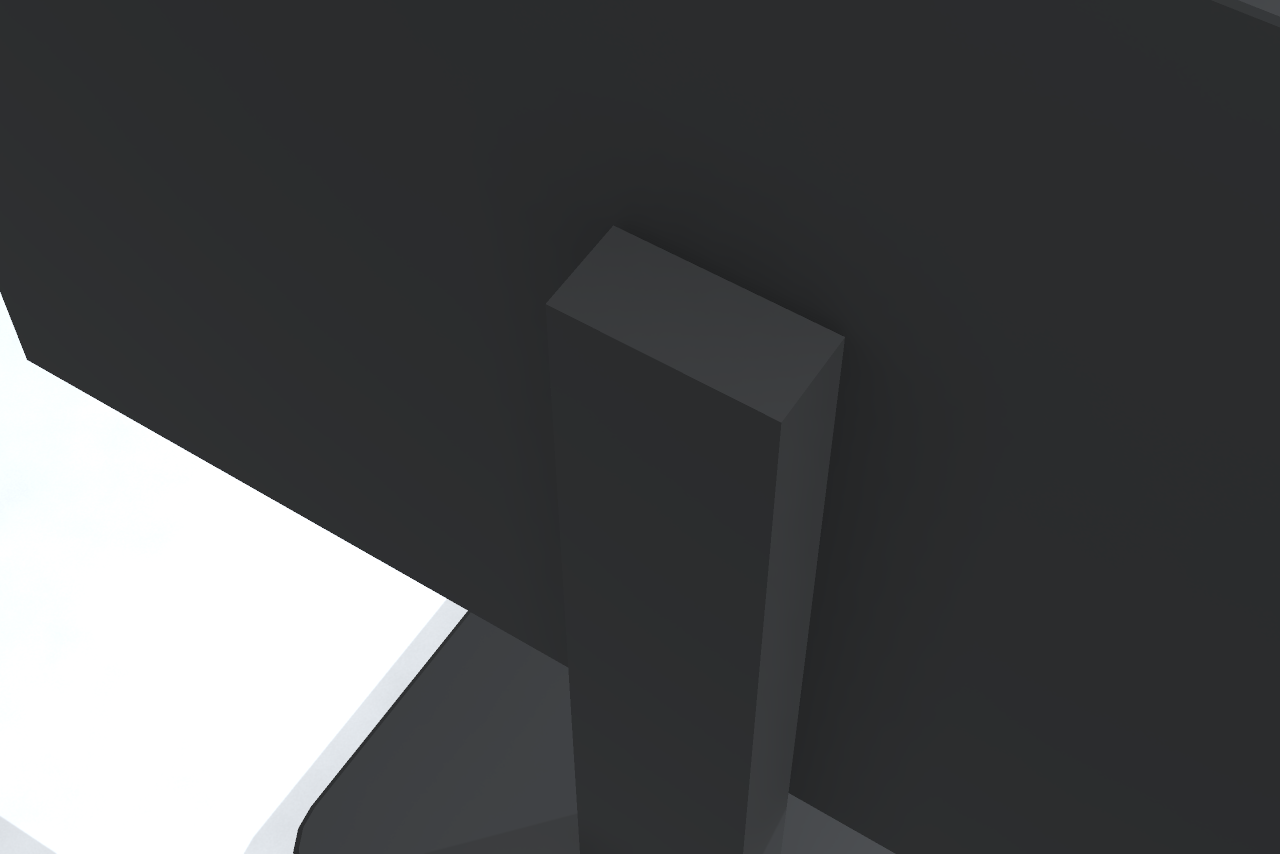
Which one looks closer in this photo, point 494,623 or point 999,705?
point 999,705

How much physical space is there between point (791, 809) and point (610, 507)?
21.6 centimetres

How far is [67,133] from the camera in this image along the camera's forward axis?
54.0cm

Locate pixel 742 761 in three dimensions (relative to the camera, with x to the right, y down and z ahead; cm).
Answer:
(2.6, 8.4, 51.6)

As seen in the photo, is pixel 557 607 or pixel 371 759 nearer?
pixel 557 607

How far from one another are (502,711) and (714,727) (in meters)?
0.167

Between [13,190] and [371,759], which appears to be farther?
[371,759]

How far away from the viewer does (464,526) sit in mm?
574

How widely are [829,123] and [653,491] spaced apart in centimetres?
10.6

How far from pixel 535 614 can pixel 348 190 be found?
158 millimetres

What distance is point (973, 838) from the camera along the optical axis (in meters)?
0.535

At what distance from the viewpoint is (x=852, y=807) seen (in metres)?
0.562

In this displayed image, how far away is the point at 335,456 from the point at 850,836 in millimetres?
199

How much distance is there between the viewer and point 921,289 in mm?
389

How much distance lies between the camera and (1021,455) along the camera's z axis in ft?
1.338

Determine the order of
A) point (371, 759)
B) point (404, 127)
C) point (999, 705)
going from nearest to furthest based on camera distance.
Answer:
1. point (404, 127)
2. point (999, 705)
3. point (371, 759)

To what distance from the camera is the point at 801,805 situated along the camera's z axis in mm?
645

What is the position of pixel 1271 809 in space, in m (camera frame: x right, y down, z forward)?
(0.137, 0.083, 0.447)

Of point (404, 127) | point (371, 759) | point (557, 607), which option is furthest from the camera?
point (371, 759)

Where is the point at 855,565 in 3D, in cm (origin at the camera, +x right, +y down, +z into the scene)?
(4.9, 3.2, 47.2)

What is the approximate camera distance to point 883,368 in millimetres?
413

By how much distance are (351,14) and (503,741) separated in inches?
11.63

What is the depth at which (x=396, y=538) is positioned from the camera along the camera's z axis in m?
0.606
